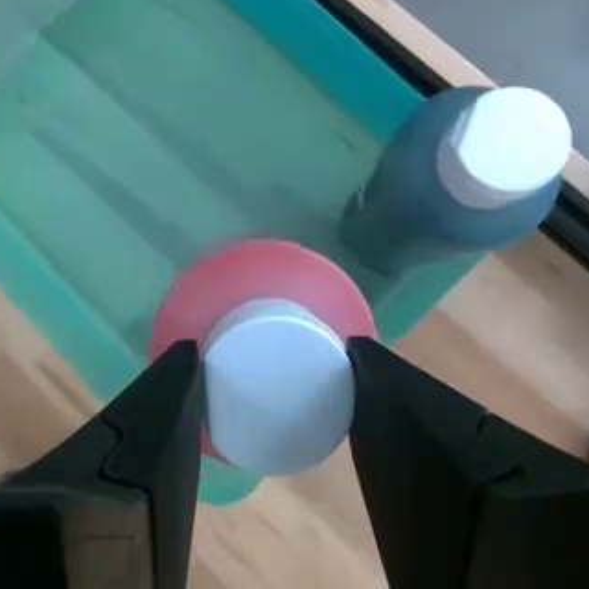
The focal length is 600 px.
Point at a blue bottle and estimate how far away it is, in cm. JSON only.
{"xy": [459, 192], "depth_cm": 16.4}
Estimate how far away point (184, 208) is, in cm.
31.9
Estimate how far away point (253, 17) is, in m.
0.321
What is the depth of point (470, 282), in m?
0.303
